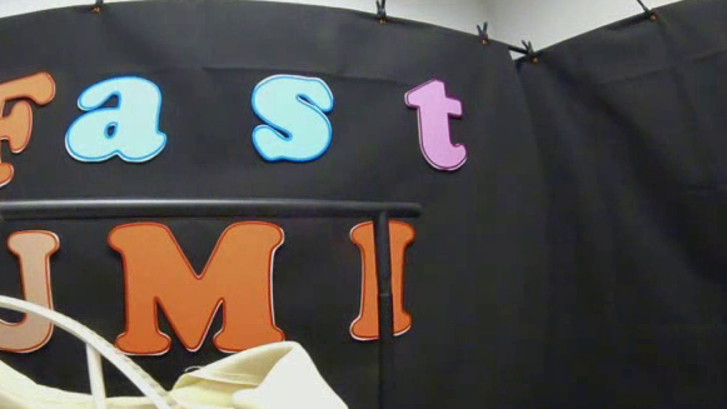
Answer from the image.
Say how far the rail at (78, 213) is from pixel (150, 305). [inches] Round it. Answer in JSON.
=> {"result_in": 22}
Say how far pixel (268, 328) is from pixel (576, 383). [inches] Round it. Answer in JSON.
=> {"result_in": 39}
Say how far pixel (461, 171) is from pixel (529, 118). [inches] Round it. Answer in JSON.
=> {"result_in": 18}
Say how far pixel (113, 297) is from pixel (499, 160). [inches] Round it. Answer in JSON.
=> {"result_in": 46}
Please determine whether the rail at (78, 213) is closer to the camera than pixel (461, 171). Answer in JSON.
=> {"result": true}
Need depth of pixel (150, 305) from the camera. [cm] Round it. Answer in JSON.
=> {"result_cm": 74}
